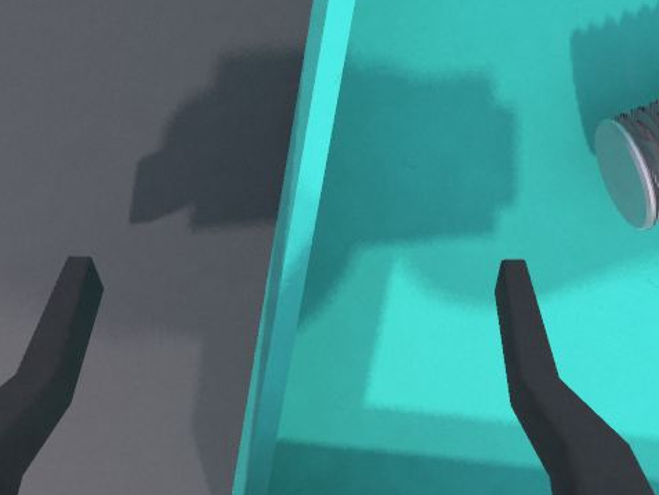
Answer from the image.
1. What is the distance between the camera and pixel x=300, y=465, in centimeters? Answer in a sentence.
The camera is separated from pixel x=300, y=465 by 15.8 cm.
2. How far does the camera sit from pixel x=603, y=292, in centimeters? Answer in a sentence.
The distance from the camera to pixel x=603, y=292 is 14.9 cm.
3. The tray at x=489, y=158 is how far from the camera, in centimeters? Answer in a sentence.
In this image, the depth of the tray at x=489, y=158 is roughly 13.9 cm.
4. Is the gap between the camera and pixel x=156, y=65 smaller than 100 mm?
no
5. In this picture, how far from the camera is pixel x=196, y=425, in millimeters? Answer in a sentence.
Pixel x=196, y=425 appears at a camera distance of 157 mm.
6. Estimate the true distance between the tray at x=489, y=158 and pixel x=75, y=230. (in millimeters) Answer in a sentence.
Measured point to point, the tray at x=489, y=158 and pixel x=75, y=230 are 76 mm apart.
